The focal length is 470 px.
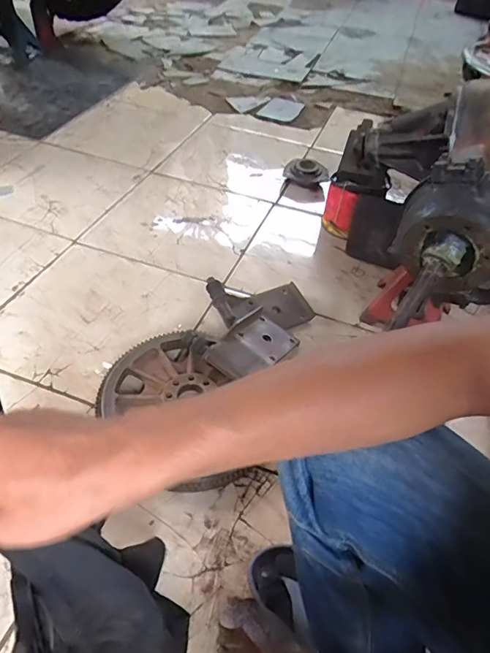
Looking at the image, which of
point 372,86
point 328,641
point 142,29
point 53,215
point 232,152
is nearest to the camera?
point 328,641

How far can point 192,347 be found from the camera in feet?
2.940

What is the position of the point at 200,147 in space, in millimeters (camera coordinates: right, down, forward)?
(-145, -585, 1539)

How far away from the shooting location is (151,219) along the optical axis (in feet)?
4.133

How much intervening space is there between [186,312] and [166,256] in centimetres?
19.9

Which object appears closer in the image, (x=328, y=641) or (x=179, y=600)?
(x=328, y=641)

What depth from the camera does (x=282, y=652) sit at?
0.616 metres

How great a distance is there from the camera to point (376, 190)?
116.0 centimetres

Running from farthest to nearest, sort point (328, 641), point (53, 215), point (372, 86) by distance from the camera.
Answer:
point (372, 86), point (53, 215), point (328, 641)

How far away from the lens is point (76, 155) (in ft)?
4.788

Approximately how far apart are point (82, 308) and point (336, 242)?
650 millimetres

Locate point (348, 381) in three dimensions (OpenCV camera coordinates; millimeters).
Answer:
(65, 35, 297)

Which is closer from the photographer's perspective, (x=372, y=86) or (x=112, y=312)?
(x=112, y=312)

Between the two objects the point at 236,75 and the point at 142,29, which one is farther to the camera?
the point at 142,29

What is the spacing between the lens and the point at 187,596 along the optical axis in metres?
0.656

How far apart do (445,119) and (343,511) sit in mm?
819

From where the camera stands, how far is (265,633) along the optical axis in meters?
0.627

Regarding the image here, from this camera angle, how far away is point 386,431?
30.4 centimetres

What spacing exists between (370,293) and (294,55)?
1.334 m

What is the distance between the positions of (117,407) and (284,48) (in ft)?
6.034

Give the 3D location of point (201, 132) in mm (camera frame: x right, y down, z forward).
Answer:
(-148, -662, 1602)

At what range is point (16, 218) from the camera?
3.951 feet

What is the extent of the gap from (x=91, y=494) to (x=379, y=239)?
1046 mm
